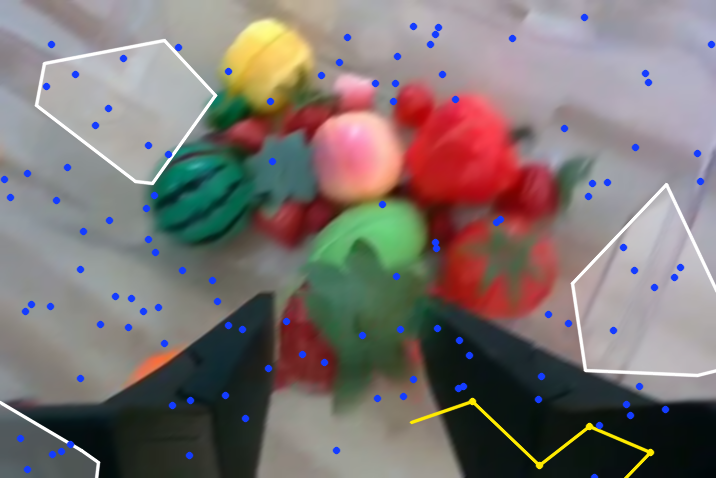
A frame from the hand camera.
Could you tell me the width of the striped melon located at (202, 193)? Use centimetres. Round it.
~6 centimetres

